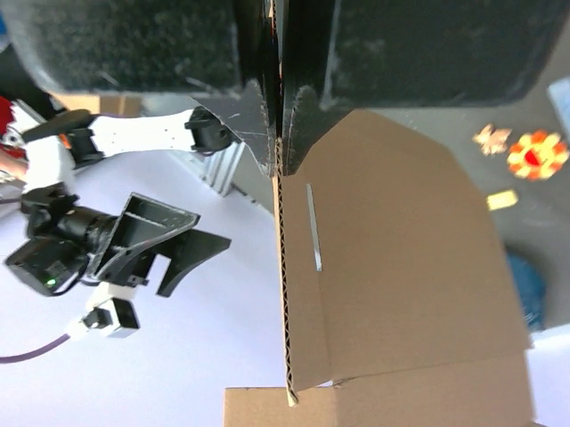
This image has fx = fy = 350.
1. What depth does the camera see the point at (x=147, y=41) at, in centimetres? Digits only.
3.0
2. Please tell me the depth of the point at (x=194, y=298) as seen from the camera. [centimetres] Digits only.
79.8
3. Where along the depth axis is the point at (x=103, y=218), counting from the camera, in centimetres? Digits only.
43.9
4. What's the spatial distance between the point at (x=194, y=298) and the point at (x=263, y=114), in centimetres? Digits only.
77.3
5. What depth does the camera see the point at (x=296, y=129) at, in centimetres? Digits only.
9.3
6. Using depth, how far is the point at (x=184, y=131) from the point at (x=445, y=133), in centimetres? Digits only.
44.3
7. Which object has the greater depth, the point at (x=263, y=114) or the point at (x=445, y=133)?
point at (x=445, y=133)
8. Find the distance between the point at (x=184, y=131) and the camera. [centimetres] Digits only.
63.3
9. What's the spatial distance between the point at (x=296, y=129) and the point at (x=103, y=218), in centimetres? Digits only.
41.6
